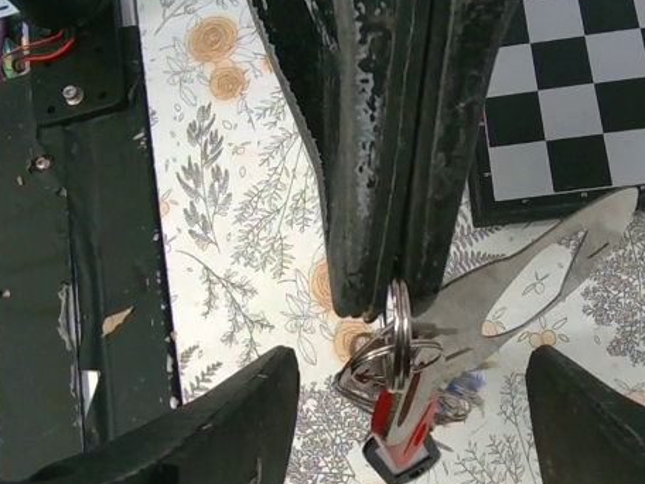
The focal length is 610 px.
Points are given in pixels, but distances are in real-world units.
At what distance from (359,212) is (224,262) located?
0.338 metres

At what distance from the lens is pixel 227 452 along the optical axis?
96 millimetres

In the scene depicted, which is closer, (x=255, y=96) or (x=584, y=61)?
(x=584, y=61)

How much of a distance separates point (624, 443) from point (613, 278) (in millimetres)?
306

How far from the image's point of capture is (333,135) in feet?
0.365

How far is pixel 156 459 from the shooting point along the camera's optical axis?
8.2cm

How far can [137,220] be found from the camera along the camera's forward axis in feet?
1.462

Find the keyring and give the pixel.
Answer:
(402, 326)

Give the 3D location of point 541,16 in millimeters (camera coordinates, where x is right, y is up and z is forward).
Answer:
(145, 150, 399)

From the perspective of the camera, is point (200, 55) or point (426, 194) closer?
point (426, 194)

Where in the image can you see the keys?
(488, 299)

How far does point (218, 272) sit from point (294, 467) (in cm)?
13.7

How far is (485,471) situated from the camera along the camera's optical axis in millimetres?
337

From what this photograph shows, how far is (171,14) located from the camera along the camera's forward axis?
499 millimetres

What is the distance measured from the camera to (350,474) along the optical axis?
35.5 cm

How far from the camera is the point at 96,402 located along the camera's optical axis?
16.09 inches

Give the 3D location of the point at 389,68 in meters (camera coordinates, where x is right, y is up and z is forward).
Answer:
(0.009, 0.024, 0.085)

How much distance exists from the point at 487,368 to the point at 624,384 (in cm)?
8.1

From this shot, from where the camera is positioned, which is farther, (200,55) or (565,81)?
(200,55)
